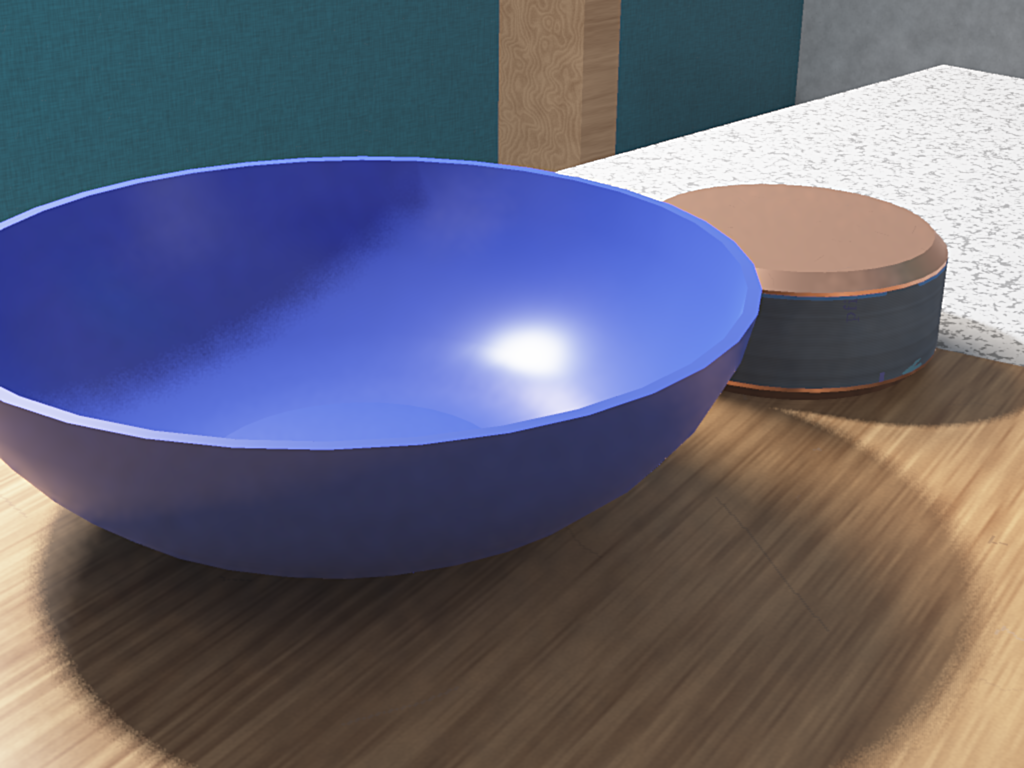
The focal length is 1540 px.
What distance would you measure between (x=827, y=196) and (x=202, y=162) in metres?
2.73

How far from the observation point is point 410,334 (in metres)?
0.40

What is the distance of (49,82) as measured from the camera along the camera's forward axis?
277.2cm

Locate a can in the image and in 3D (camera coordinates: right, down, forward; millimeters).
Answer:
(829,287), at (79, -24, 383)

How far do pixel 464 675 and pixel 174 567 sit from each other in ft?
0.23

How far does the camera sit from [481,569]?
319 millimetres

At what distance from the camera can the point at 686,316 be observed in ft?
1.18

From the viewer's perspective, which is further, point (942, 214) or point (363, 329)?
point (942, 214)

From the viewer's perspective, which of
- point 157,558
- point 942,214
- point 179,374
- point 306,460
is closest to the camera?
point 306,460

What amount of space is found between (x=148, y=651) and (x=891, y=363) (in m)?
0.20

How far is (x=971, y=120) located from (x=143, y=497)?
501 mm

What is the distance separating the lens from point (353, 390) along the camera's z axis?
38.9cm

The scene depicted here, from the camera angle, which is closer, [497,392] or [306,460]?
[306,460]

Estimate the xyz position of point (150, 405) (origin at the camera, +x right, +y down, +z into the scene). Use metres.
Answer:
(-0.086, 0.005, 0.368)

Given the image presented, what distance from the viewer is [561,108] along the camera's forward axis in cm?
218.6

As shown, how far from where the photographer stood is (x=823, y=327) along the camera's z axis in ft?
1.27

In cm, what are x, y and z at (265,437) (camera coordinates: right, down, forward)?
(-5.8, 1.3, 36.6)

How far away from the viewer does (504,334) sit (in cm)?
39.6
